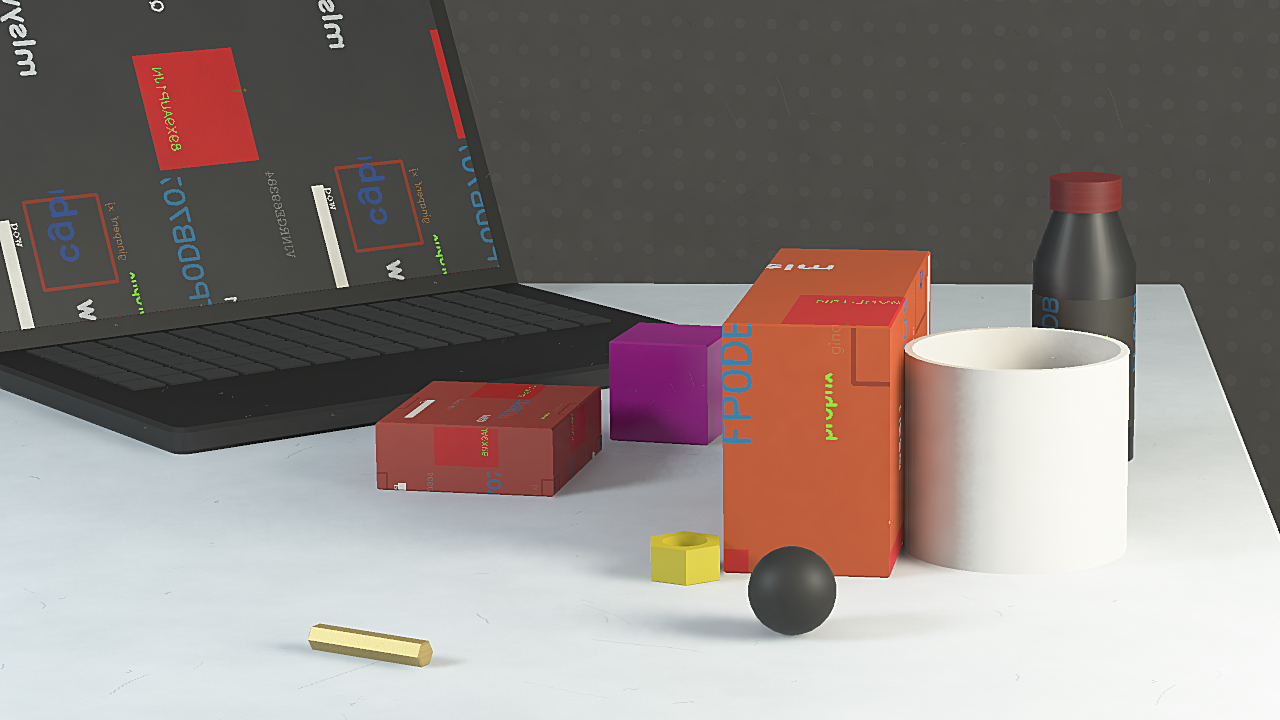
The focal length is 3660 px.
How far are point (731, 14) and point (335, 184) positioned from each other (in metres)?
2.09

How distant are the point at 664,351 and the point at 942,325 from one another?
0.30m

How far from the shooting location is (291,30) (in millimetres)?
1885

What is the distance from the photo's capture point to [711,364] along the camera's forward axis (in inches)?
62.44

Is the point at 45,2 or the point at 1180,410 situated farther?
the point at 45,2

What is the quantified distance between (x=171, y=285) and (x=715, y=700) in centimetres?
66.1

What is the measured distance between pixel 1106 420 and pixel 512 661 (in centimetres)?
25.7

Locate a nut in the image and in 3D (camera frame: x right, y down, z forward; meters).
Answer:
(685, 558), at (0.017, 0.074, 1.357)

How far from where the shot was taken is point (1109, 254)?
1.52 m

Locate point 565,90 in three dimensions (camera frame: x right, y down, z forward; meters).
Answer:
(-0.082, -0.296, 4.009)

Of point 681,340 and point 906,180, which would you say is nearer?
point 681,340

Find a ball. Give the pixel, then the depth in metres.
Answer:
[792, 590], 1.276 metres

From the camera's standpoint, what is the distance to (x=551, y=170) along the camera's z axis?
4033 mm

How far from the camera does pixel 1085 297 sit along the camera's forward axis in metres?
1.52

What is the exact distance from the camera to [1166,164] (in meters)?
3.79

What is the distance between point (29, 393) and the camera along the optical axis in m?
1.69

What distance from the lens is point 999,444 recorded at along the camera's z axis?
1.36 meters

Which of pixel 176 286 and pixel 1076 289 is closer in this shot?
pixel 1076 289

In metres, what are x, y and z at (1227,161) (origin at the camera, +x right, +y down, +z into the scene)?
(0.606, -0.205, 3.770)
